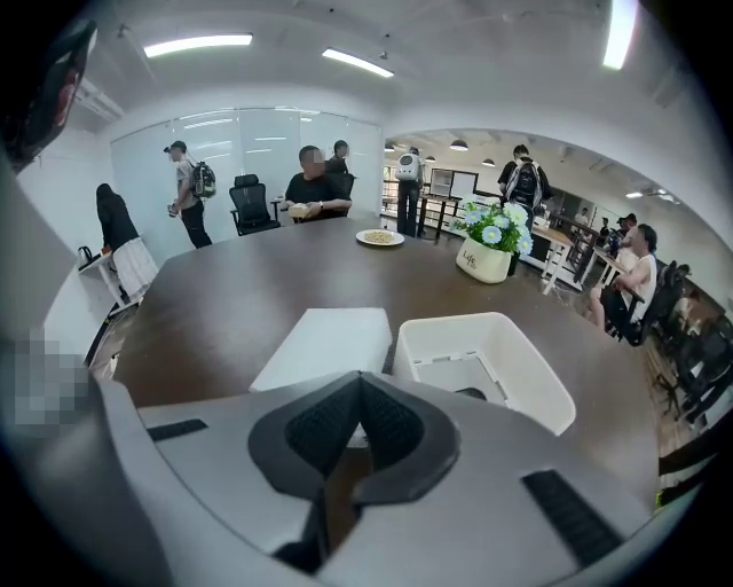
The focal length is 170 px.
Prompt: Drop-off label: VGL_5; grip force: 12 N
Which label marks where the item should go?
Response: VGL_5

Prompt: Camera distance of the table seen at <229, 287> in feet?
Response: The table seen at <229, 287> lies at roughly 1.0 ft from the camera.

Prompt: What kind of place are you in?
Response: An office or shared workspace

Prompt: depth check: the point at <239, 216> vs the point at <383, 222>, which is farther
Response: Of the point at <239, 216> and the point at <383, 222>, the more remote from the camera is the point at <383, 222>.

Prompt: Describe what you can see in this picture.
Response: A dark round table holds a white box-like object, an open cream-coloured container, a plate of food and a pot of blue and white flowers, with several people sitting and standing in the room beyond.

